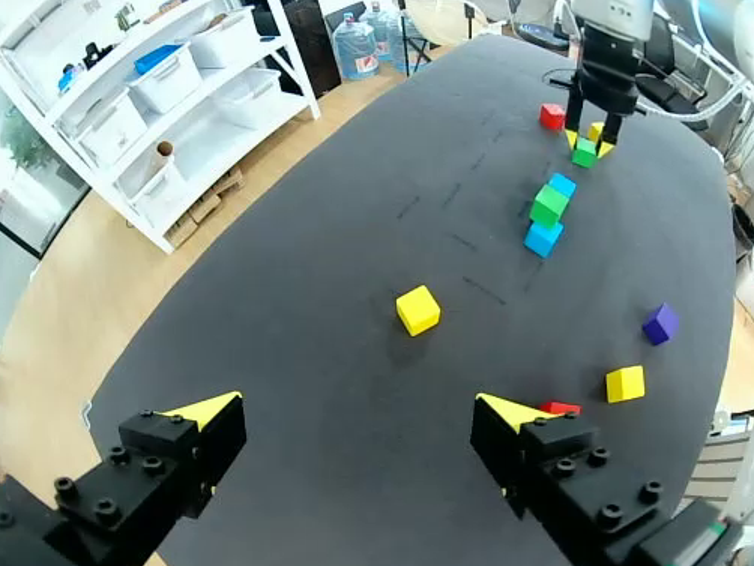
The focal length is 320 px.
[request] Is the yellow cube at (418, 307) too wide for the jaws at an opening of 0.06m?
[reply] No
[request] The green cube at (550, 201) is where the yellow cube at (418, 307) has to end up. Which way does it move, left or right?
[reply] right
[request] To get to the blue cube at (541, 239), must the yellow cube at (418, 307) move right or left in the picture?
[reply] right
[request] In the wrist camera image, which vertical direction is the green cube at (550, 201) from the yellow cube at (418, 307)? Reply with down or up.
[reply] up
